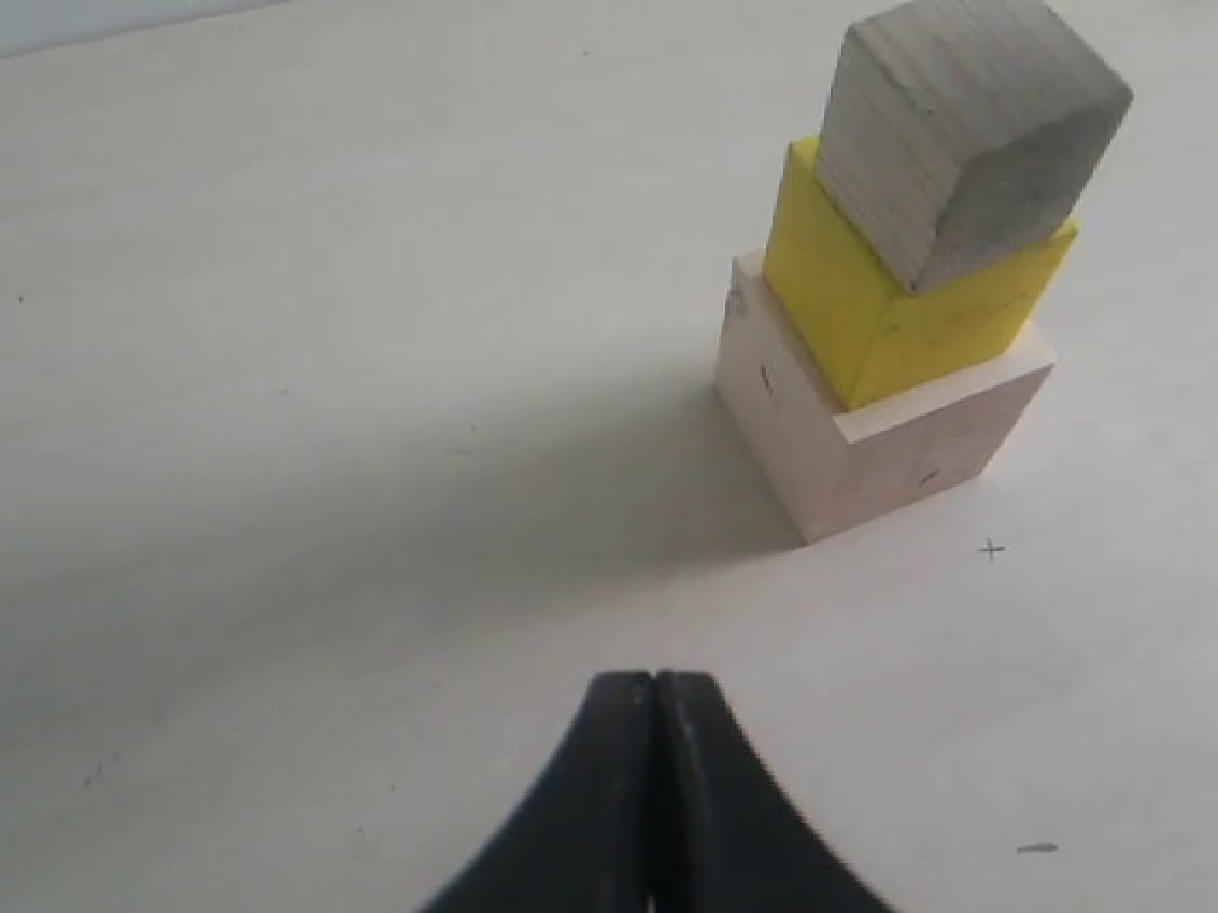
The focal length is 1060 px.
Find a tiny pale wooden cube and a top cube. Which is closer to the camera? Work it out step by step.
Tiny pale wooden cube: at (840, 468), depth ≈ 34.1 cm
Top cube: at (973, 113), depth ≈ 24.4 cm
Depths: 24.4 < 34.1
Answer: top cube
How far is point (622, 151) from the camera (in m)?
0.490
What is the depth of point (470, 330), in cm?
43.8
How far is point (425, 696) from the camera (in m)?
0.363
